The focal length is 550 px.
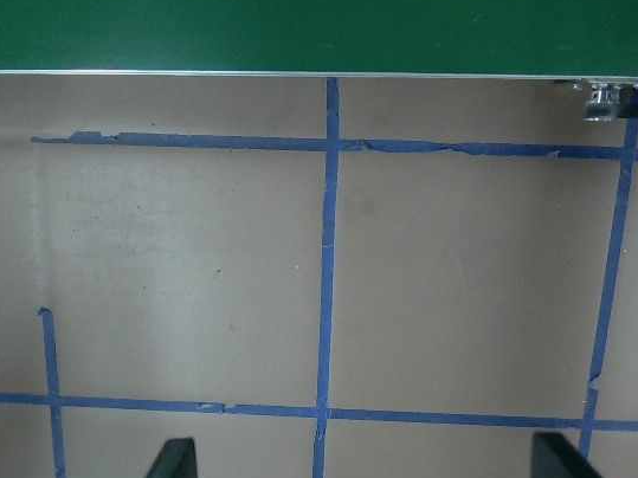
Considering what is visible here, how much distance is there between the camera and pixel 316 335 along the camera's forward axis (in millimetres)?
484

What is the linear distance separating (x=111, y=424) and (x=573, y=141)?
0.474 metres

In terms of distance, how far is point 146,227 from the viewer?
47.0 centimetres

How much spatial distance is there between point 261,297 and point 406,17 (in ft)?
0.828

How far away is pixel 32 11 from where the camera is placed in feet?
1.215

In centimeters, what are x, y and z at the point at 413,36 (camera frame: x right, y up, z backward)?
(6.2, 13.3, -36.4)

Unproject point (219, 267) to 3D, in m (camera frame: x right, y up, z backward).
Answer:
(-0.086, -0.025, -0.475)

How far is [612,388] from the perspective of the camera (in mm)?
484

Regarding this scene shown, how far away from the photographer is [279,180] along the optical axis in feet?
1.502

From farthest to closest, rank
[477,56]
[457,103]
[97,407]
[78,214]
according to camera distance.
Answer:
[97,407] → [78,214] → [457,103] → [477,56]

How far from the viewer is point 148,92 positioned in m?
0.447

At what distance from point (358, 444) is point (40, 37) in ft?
1.364

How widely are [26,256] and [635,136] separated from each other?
1.698 ft

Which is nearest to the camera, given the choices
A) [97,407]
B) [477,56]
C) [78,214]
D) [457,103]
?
[477,56]

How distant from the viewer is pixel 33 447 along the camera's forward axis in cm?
51.7

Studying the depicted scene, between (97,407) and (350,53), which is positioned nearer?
(350,53)

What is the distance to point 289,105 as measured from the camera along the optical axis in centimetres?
44.5

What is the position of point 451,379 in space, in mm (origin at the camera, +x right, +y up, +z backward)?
(118, -125, -487)

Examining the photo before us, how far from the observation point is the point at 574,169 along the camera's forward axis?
1.467 ft

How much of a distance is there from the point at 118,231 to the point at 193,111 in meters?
0.121

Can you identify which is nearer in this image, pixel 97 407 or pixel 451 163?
pixel 451 163

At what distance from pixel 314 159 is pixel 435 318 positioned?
17.2cm

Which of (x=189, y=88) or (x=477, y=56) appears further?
(x=189, y=88)
